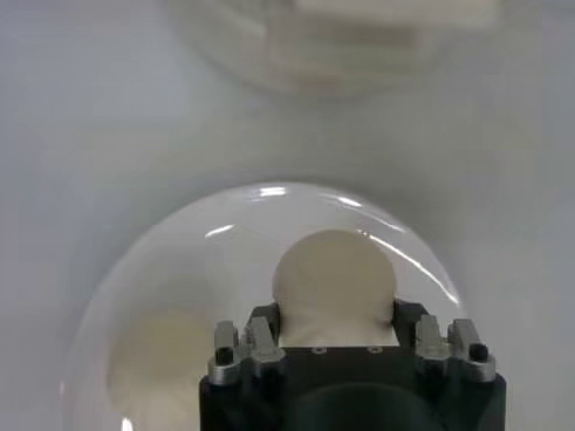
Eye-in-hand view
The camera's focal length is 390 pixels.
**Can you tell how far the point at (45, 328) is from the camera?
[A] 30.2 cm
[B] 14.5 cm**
A

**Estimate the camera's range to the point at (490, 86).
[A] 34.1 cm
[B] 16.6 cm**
A

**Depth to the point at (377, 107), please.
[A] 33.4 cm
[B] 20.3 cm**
A

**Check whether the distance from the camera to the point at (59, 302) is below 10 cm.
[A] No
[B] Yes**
A

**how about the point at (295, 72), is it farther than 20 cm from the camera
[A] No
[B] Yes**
B

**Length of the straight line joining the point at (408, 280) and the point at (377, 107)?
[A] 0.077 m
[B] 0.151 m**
B

